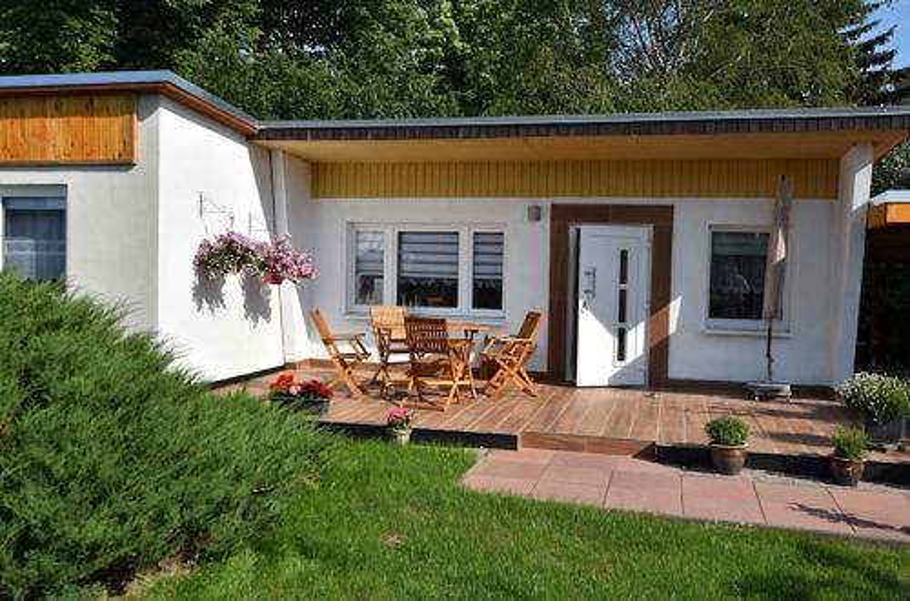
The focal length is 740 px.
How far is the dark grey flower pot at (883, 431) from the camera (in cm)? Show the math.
Endpoints: (865, 429), (906, 426)
Actual size: about 33.6 cm
Size in pixels = sqrt((906 - 865)^2 + (429 - 426)^2) = 41 px
Distance from the camera = focal length * actual size / size in pixels = 740 * 33.6 / 41 = 606.4 cm
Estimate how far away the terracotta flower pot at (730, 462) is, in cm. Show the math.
Endpoints: (710, 453), (746, 453)
Actual size: about 27.4 cm
Size in pixels = 746 - 710 = 36 px
Distance from the camera = focal length * actual size / size in pixels = 740 * 27.4 / 36 = 563.2 cm
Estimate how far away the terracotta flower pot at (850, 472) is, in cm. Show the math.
Endpoints: (831, 469), (865, 469)
Actual size: about 24.4 cm
Size in pixels = 865 - 831 = 34 px
Distance from the camera = focal length * actual size / size in pixels = 740 * 24.4 / 34 = 531.1 cm
